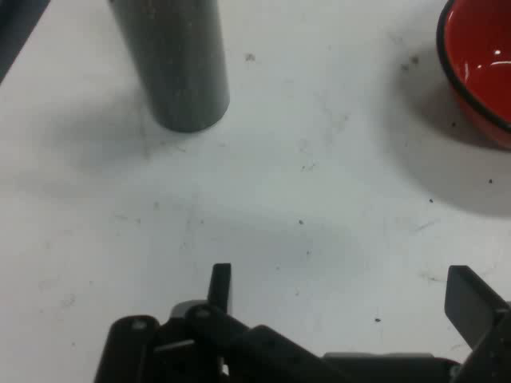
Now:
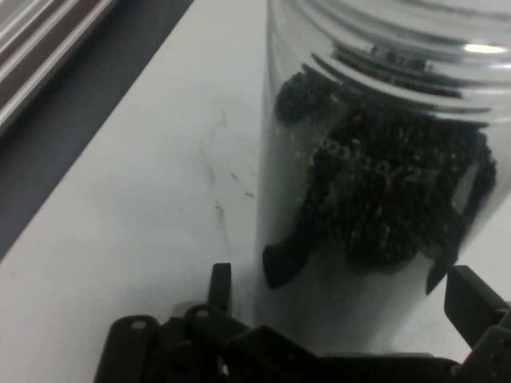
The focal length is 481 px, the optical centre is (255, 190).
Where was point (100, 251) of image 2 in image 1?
[53, 80]
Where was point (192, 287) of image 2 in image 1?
[111, 95]
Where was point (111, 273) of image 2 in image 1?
[62, 91]
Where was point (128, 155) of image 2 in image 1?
[65, 21]
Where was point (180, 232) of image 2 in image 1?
[102, 65]
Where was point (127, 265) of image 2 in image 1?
[71, 86]
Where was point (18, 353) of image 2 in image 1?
[13, 135]
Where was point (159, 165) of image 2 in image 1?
[86, 26]
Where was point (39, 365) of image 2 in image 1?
[26, 140]
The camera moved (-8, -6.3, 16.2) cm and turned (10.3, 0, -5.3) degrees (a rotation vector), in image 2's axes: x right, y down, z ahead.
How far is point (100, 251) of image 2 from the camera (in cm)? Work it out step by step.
Same point in image 1: (53, 80)
Lens distortion: small
Without the rotation = (53, 80) rotated by (-10.3, 0, 5.3) degrees = (65, 151)
Disparity in y = 151 - 251 = -100 px
Pixels from centre = 151 - 190 = -39 px
Depth = (focal length * move down - pixels from centre * move ahead) / disparity = (481 * (-6.3) - (-39) * 16.2) / (-100) = (-3030.3 - (-631.8)) / (-100) = -2398.5 / (-100) = 24.0 cm
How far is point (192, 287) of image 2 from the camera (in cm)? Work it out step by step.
Same point in image 1: (111, 95)
Lens distortion: small
Without the rotation = (111, 95) rotated by (-10.3, 0, 5.3) degrees = (119, 170)
Disparity in y = 170 - 287 = -117 px
Pixels from centre = 170 - 190 = -20 px
Depth = (focal length * move down - pixels from centre * move ahead) / disparity = (481 * (-6.3) - (-20) * 16.2) / (-117) = (-3030.3 - (-324)) / (-117) = -2706.3 / (-117) = 23.1 cm
